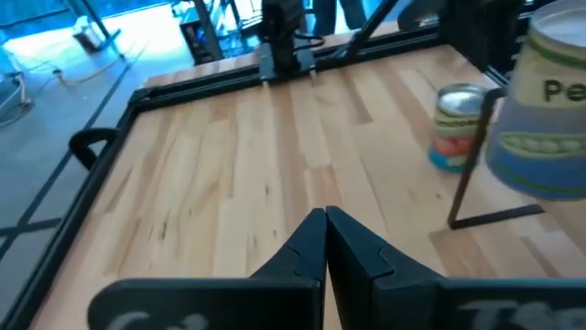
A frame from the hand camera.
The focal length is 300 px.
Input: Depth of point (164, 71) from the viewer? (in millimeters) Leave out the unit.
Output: 2935
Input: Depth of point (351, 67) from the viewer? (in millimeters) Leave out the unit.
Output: 652
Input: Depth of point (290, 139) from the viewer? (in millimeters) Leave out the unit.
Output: 515
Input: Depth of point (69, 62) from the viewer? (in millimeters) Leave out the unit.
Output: 3448
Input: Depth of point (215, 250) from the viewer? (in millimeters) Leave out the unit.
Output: 385
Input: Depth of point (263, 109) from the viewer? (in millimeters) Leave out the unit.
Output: 597
